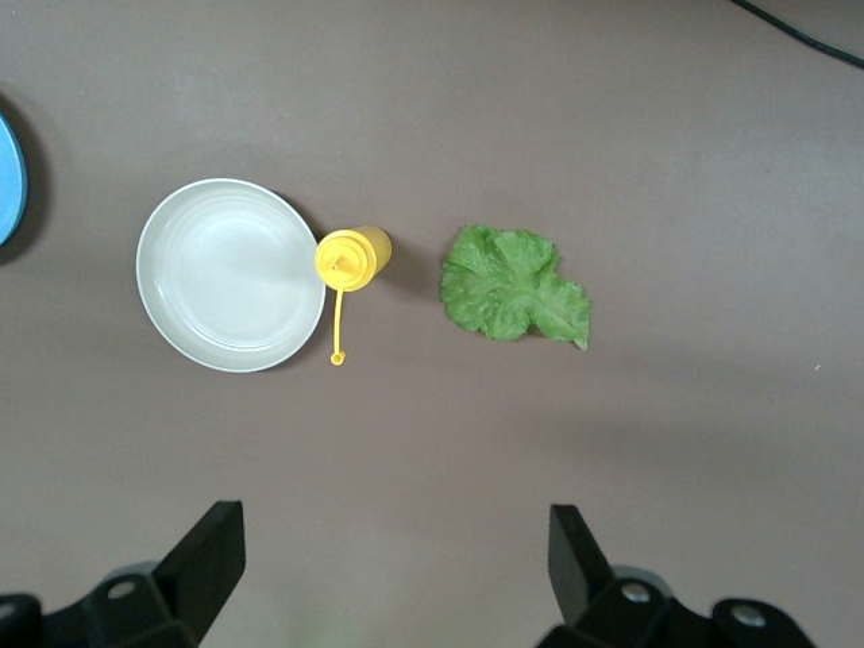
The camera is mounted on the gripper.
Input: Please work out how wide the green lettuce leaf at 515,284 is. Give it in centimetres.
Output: 14.7 centimetres
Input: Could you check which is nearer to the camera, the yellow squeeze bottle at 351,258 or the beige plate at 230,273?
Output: the yellow squeeze bottle
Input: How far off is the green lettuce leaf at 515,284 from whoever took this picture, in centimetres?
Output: 52.5 centimetres
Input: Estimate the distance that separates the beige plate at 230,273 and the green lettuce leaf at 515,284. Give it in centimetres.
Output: 29.7 centimetres
